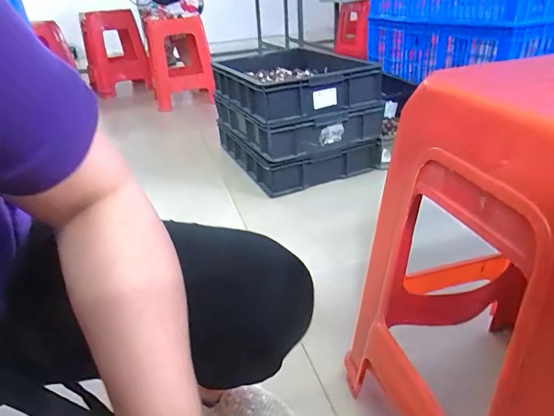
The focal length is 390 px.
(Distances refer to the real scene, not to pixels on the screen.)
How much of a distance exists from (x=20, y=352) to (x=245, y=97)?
0.930 m

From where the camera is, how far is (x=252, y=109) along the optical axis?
1117 mm

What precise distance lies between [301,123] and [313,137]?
64mm

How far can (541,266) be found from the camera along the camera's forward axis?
261 mm

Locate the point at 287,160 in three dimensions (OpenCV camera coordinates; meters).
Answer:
(0.031, -0.143, 1.165)

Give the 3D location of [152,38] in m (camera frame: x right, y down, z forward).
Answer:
(-0.634, -0.858, 1.969)

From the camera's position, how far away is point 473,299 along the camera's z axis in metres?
0.595

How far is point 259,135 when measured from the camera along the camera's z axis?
3.755ft

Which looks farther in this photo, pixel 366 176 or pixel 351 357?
pixel 366 176

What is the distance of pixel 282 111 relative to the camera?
1.082 m

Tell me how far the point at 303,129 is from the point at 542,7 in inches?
35.70

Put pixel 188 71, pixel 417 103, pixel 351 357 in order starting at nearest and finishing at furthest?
pixel 417 103, pixel 351 357, pixel 188 71

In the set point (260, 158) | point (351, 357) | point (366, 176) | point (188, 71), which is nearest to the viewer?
point (351, 357)

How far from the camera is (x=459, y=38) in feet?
4.565

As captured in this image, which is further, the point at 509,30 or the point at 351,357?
the point at 509,30

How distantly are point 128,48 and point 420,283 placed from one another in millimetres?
2169

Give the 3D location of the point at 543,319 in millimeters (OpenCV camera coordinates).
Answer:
(185, 77, 270)

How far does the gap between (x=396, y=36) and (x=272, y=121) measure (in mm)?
873

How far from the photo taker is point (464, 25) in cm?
129.6

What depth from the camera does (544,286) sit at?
265 mm

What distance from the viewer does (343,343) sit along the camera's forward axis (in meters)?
0.710

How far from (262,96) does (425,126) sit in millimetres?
726

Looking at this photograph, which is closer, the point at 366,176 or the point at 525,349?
the point at 525,349
